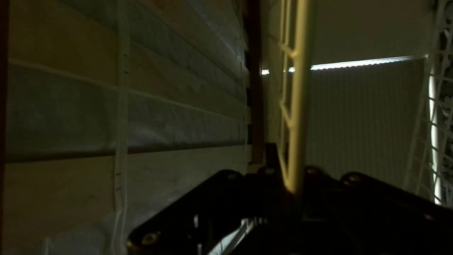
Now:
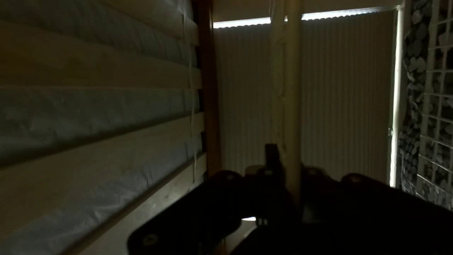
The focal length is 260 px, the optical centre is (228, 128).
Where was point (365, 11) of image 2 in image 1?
[397, 59]
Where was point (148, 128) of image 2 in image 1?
[219, 147]
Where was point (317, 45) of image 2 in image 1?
[354, 88]
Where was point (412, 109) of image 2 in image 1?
[451, 143]
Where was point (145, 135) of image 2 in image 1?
[217, 153]
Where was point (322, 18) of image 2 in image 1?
[358, 65]
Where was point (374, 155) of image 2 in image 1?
[417, 190]
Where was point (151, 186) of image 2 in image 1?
hidden
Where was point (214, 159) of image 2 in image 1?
hidden
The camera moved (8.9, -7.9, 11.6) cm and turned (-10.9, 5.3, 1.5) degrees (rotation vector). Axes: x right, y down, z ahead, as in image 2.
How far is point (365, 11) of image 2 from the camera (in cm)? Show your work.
Same point in image 1: (397, 59)
Lens distortion: small
Without the rotation = (397, 59) rotated by (10.9, -5.3, -1.5) degrees = (373, 4)
Parallax in x = 373 - 365 = 8 px, too small to triangulate
Depth ≈ 86.2 cm
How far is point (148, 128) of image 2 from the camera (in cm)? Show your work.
Same point in image 1: (219, 147)
Lens distortion: small
Without the rotation = (219, 147) rotated by (10.9, -5.3, -1.5) degrees = (194, 98)
Parallax in x = 194 - 148 = 46 px
Pixels from centre = 194 - 228 = -34 px
Depth = (focal length · move right - pixels from centre · move ahead) / parallax = (260 · 8.9 - (-34) · 11.6) / 46 = (2314 - (-394.4)) / 46 = 2708.4 / 46 = 58.9 cm
